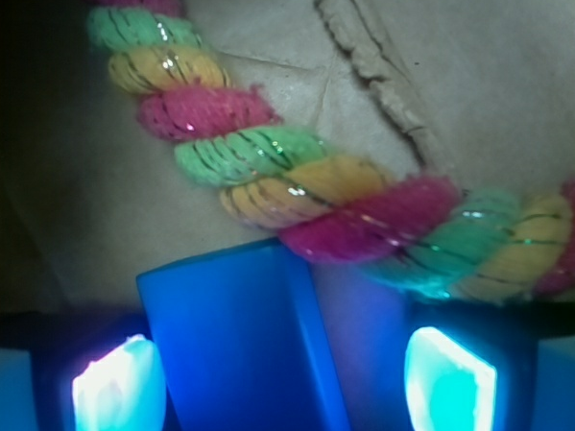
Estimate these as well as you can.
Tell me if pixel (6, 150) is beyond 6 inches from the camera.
nope

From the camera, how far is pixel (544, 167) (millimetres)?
65 millimetres

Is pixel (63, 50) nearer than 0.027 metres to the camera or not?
nope

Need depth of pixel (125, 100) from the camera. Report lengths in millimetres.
66 millimetres

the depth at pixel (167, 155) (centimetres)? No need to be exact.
7 centimetres

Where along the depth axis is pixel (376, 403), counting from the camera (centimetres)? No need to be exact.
7 centimetres

